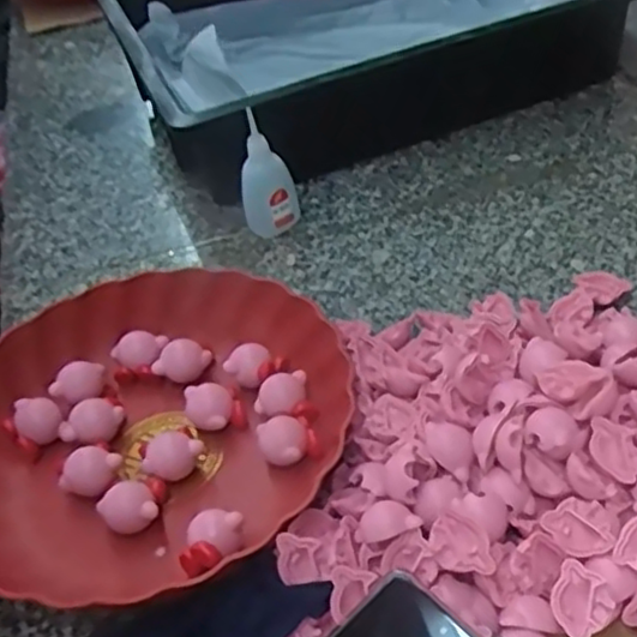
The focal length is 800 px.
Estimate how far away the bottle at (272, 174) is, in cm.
62.0
